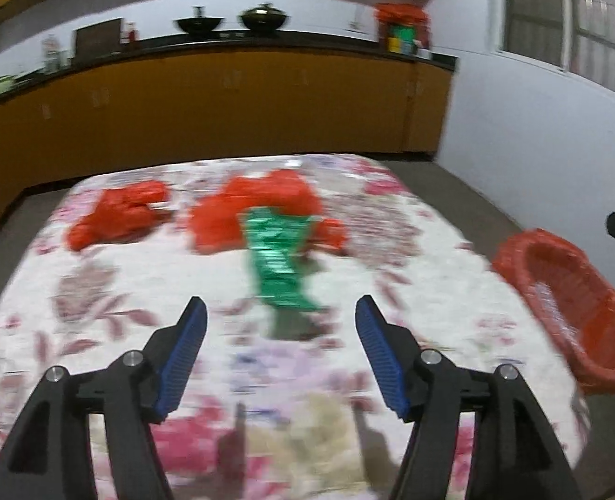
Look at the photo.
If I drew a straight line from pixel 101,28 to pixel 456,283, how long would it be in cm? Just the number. 235.7
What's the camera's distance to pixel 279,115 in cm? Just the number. 151.5
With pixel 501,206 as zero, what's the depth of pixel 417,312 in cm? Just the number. -129.0
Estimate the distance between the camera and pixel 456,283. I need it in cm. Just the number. 26.3
